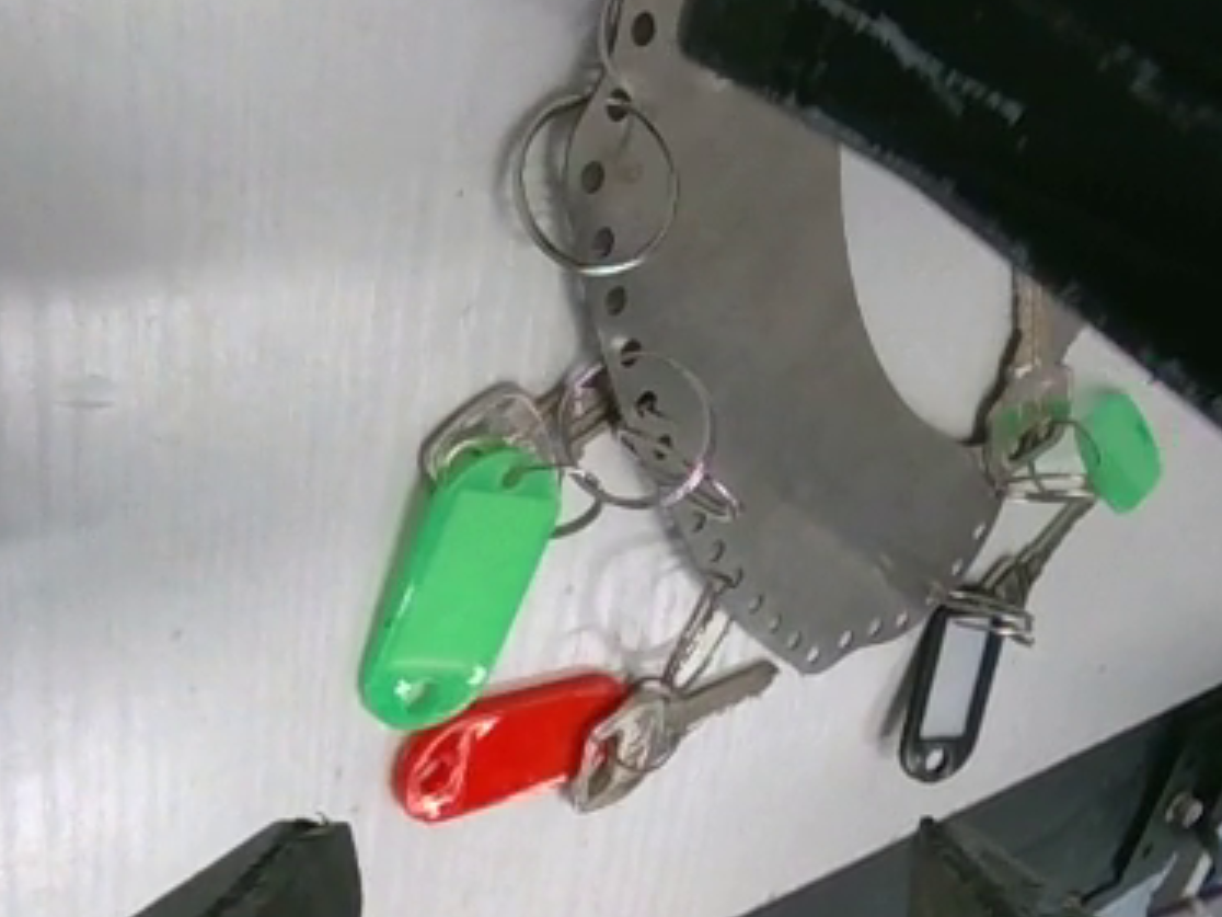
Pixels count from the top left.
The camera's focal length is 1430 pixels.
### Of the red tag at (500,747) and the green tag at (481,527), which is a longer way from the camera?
red tag

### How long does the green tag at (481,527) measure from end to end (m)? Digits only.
0.047

